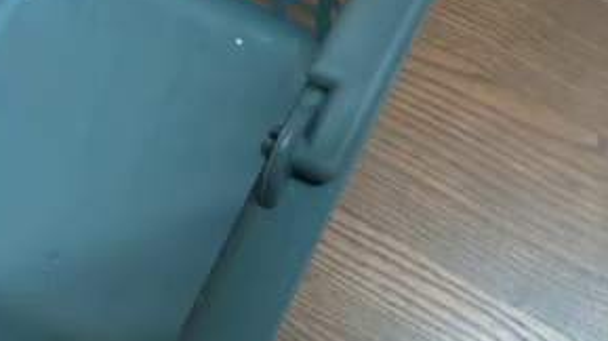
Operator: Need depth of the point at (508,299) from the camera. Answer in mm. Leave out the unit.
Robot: 395
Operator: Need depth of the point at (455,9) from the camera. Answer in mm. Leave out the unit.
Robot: 450
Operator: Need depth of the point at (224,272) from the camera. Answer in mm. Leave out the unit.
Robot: 134
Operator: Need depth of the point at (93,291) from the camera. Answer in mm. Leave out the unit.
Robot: 386
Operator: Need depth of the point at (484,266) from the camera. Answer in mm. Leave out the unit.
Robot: 402
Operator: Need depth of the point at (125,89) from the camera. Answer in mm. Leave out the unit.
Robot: 418
